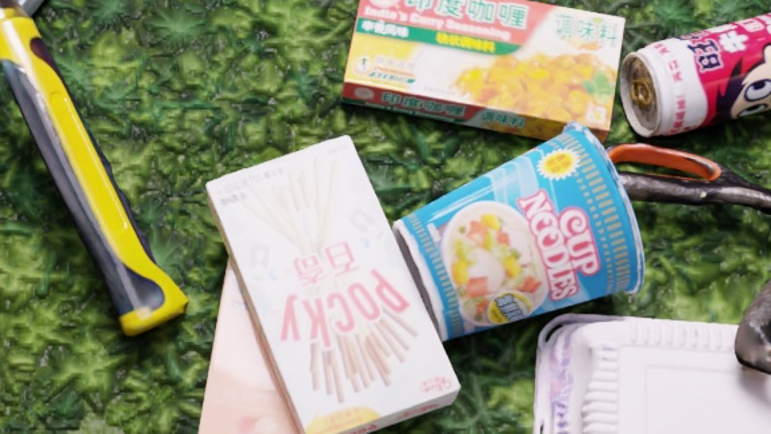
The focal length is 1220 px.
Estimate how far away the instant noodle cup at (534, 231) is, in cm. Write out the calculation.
Opposite edges: (420, 283), (628, 196)
Actual span ≈ 12.1 cm
Span in the image = sqrt((628 - 420)^2 + (283 - 196)^2) = 225 px
Distance from the camera = focal length * actual span / span in the image = 1220 * 12.1 / 225 = 65.6 cm
